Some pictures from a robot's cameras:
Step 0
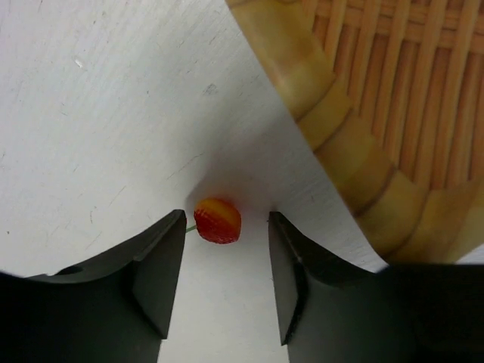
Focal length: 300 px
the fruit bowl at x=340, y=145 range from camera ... 57 mm.
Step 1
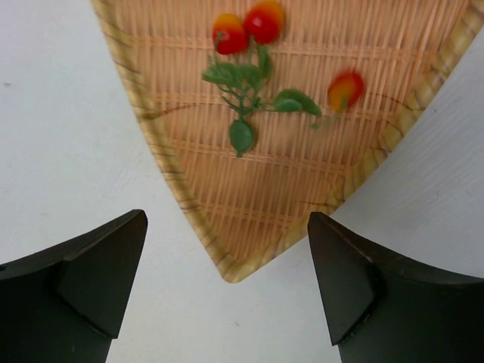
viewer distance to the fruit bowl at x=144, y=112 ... 216 mm.
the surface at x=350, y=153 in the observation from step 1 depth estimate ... 196 mm.
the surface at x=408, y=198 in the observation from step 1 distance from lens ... 220 mm.
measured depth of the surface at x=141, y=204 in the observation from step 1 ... 290 mm.
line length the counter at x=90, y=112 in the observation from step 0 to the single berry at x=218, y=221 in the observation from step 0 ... 75 mm.
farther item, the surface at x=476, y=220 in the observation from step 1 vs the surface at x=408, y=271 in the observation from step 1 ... The surface at x=476, y=220 in the observation from step 1.
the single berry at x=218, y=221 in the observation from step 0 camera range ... 140 mm.
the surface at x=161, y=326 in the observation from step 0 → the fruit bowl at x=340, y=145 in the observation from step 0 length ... 90 mm.
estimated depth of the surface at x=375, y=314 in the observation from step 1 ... 77 mm.
